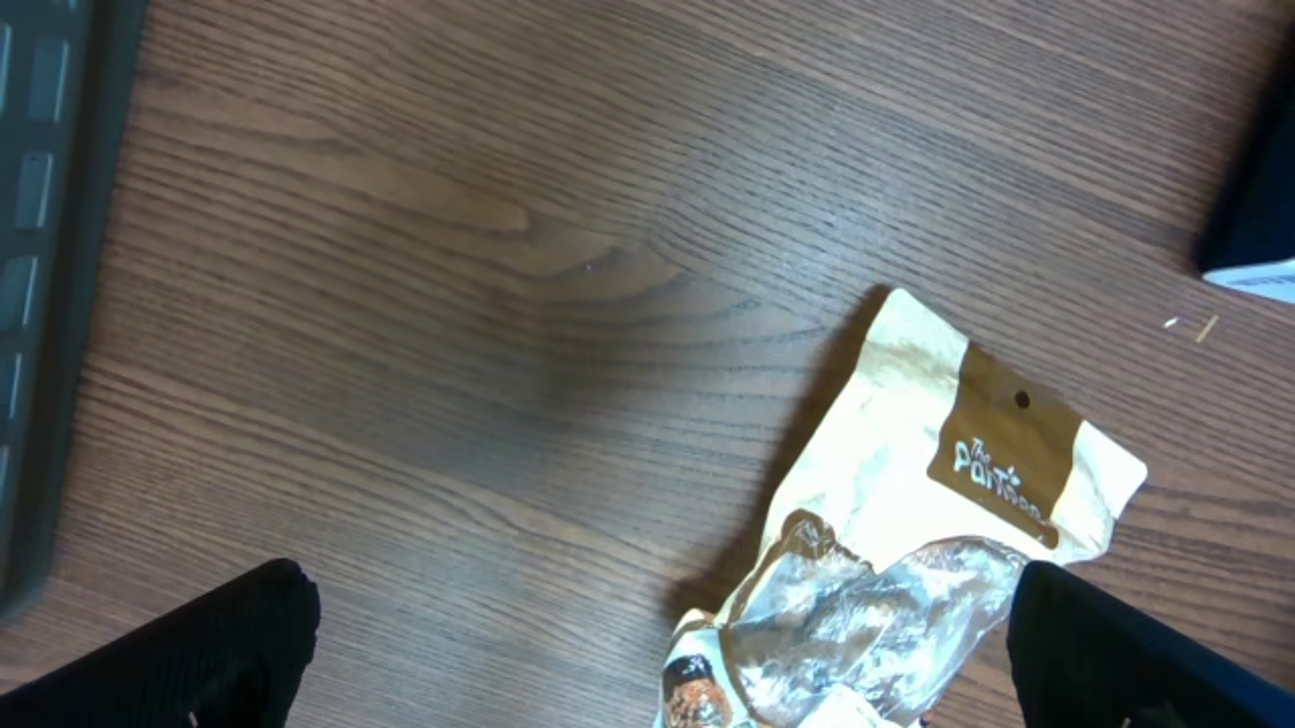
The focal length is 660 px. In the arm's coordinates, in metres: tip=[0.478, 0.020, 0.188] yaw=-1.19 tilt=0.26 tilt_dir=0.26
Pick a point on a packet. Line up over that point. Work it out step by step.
Packet: pixel (956, 482)
Spot straight below the gripper: (634, 356)
Gap right in the picture ~ 0.131 m
Gap up in the picture ~ -0.045 m
Picture right, in the arm's axes = (cos(yaw), sin(yaw)) = (cos(-1.19), sin(-1.19)) = (0.372, -0.928)
Picture up, in the arm's axes = (-sin(yaw), cos(yaw)) = (0.928, 0.372)
Move = gap right * picture right + gap up * picture up = 0.131 * (0.372, -0.928) + (-0.045) * (0.928, 0.372) = (0.007, -0.138) m
Goal = tip + move = (0.478, 0.020) + (0.007, -0.138) = (0.485, -0.118) m
Length of the move = sqrt(0.007**2 + (-0.138)**2) = 0.138 m
Lined up before moving (within 0.02 m)? 0.138 >= 0.02, so no
